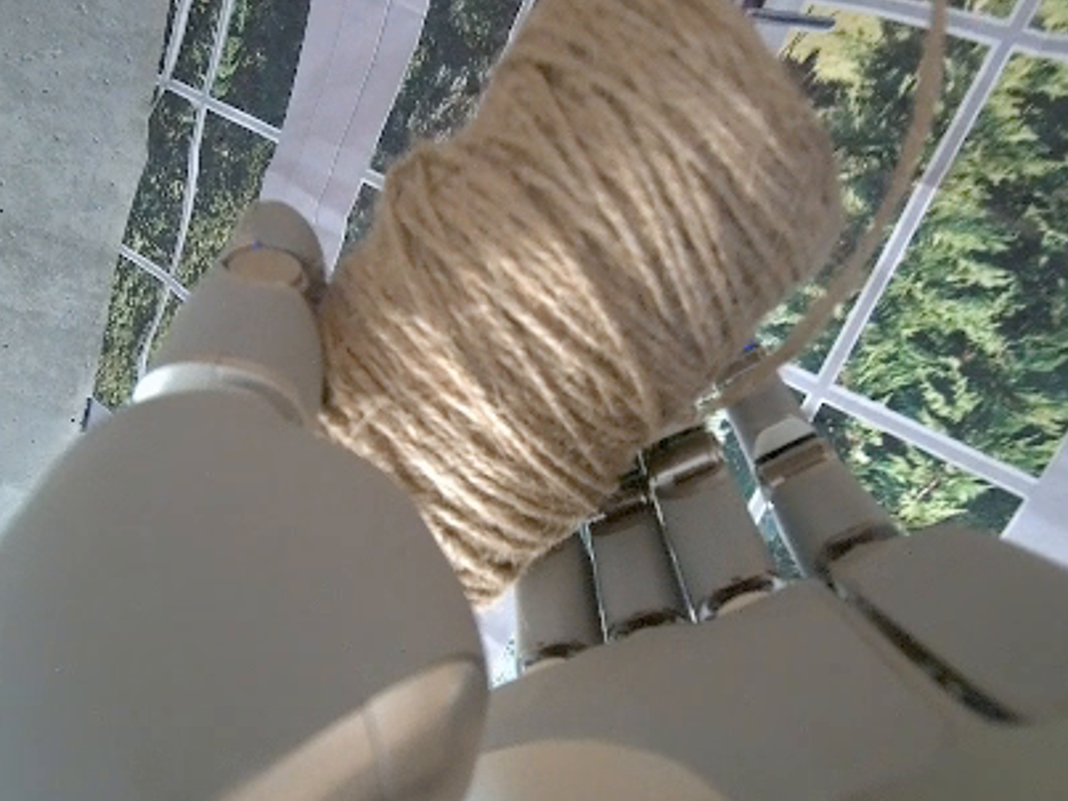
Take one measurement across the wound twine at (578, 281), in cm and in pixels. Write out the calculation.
Physical span ≈ 5.8 cm
Edges: (425, 147), (704, 391)
Span in pixels = √((704 − 425)² + (391 − 147)²) = 371 px
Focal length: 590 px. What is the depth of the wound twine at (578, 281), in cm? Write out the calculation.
Depth = focal length × physical span / span in pixels = 590 × 5.8 / 371 = 9.2 cm
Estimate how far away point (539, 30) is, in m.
0.09
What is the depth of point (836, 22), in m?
0.36
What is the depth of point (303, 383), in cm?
8.2
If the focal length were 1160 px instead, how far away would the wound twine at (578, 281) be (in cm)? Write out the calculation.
Depth = focal length × physical span / span in pixels = 1160 × 5.8 / 371 = 18.1 cm
